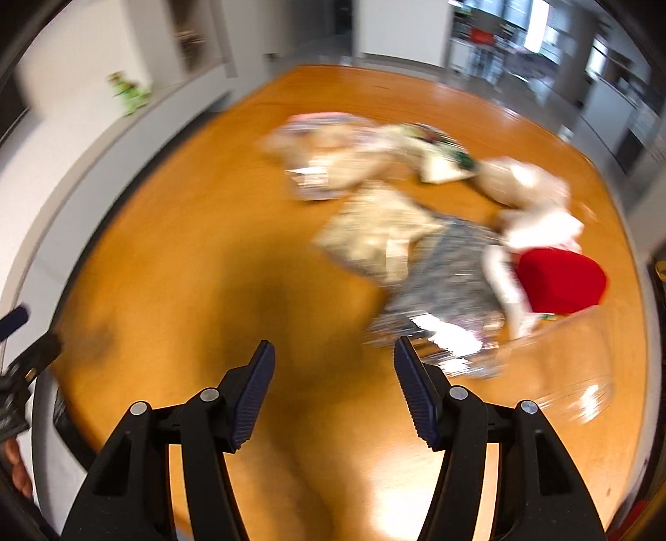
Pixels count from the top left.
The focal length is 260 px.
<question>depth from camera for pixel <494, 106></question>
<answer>About 36.3cm.</answer>
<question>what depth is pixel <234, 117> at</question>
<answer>It's roughly 31.0cm from the lens.</answer>
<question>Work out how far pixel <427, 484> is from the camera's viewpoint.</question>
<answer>About 11.6cm from the camera.</answer>
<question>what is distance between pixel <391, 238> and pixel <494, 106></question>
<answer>Around 48.3cm.</answer>
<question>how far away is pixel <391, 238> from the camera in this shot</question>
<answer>Estimated at 18.1cm.</answer>
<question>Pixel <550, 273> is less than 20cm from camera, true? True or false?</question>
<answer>True</answer>
